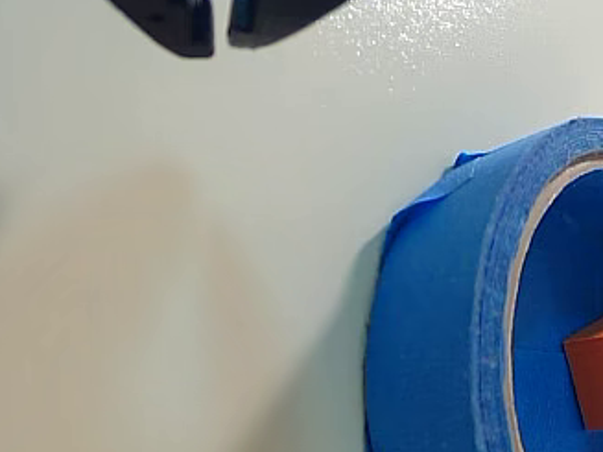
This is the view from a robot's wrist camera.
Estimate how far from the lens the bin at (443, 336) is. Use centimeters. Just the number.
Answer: 16.3
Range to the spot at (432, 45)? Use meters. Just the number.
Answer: 0.180
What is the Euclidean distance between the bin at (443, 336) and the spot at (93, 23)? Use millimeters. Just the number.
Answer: 48
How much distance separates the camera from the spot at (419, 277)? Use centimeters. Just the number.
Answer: 16.7
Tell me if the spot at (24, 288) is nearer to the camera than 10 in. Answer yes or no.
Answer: yes
